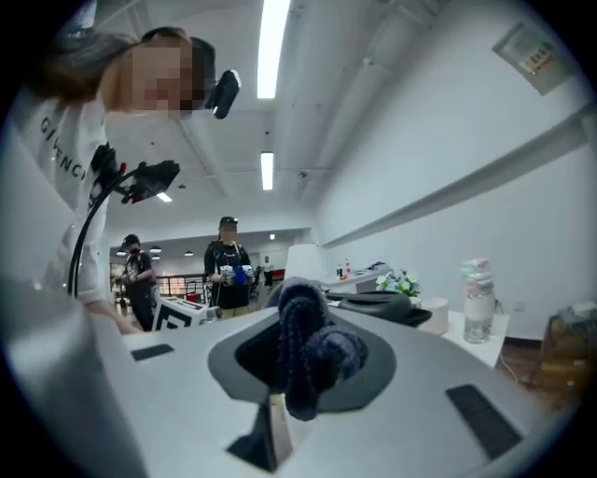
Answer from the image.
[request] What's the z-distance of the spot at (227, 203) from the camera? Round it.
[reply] 4.0 m
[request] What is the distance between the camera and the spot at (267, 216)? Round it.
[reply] 4.2 m
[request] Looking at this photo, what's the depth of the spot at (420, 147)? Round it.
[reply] 1.1 m
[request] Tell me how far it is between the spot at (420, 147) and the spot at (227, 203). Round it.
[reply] 4.6 m
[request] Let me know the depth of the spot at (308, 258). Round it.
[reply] 0.7 m
